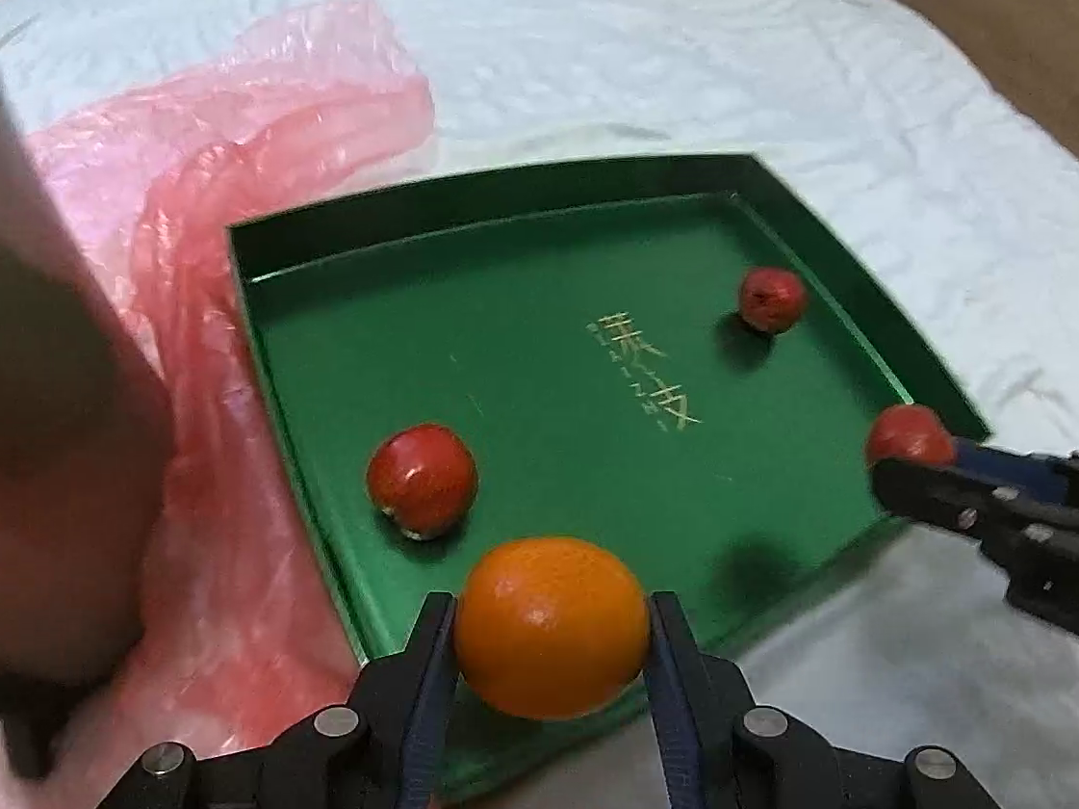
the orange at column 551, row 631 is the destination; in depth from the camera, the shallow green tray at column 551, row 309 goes closer
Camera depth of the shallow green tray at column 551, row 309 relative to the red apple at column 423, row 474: farther.
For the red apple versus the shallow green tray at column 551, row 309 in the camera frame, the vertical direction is down.
